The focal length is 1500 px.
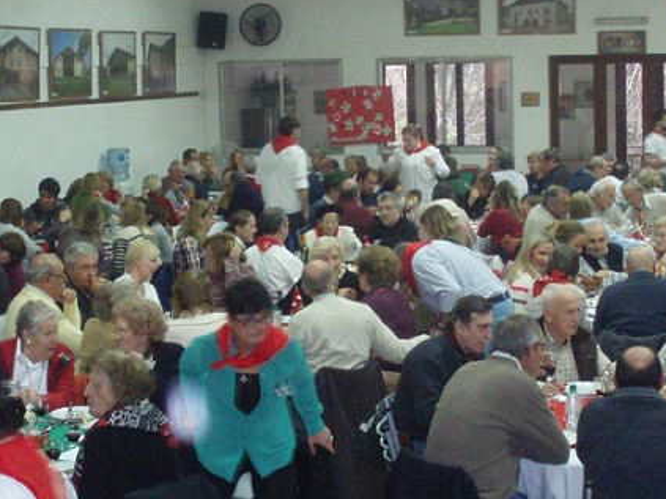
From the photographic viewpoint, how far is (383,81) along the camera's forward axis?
1844 cm

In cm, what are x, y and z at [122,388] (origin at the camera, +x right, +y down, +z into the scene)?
(-69, 45, 489)

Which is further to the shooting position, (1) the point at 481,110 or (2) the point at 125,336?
(1) the point at 481,110

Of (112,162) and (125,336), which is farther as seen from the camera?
(112,162)

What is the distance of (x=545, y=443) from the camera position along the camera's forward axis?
518cm

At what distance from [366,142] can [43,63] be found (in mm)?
4639

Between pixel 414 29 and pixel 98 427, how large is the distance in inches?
544

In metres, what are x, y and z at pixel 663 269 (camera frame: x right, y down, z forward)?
(2.04, 0.13, 9.24)

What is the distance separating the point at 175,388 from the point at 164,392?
46 mm

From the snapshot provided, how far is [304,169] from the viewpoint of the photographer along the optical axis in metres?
14.6

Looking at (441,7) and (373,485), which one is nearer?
(373,485)

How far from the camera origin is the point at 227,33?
18.8 m

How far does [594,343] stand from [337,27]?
1218 centimetres

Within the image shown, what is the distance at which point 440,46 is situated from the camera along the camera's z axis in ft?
59.5

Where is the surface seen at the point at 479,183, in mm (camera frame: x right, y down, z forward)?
(1263, -569, 12986)

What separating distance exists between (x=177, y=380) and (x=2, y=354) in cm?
97

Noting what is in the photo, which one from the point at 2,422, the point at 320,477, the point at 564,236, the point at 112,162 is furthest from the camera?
the point at 112,162

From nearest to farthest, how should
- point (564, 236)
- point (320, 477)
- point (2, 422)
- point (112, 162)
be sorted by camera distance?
point (2, 422) < point (320, 477) < point (564, 236) < point (112, 162)

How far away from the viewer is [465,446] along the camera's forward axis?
5245mm

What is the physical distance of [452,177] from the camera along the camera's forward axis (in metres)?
15.8

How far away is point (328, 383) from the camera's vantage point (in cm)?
630

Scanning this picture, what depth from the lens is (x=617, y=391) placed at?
16.5 feet

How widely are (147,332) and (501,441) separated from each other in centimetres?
156
